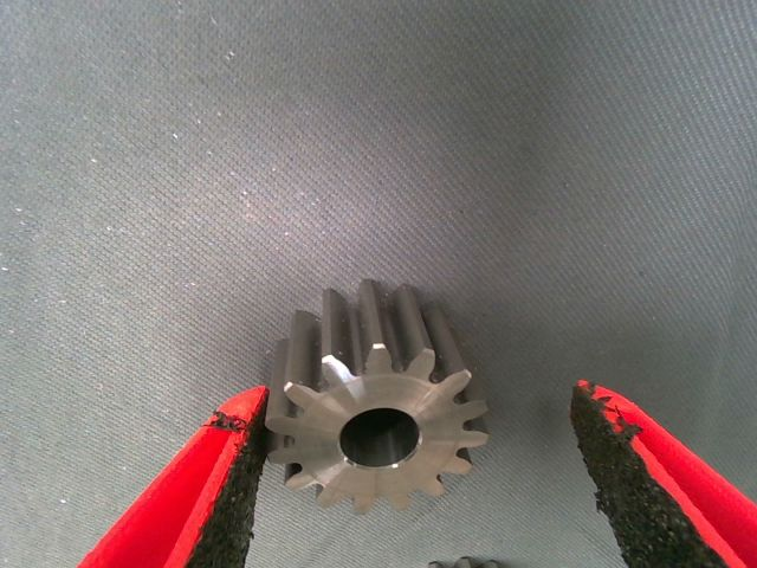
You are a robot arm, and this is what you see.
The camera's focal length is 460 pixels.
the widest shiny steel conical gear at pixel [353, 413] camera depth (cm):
8
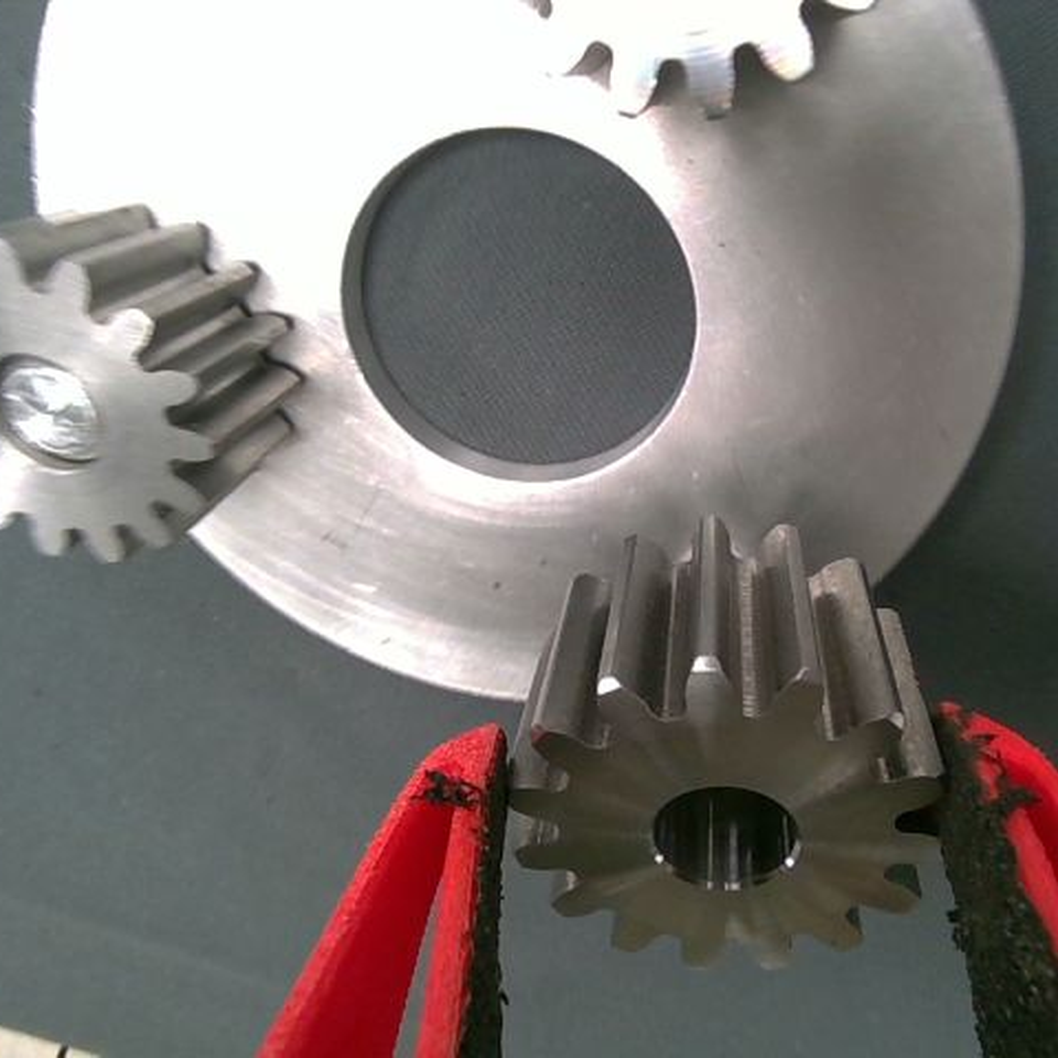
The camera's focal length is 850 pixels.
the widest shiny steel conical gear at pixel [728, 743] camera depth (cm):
8
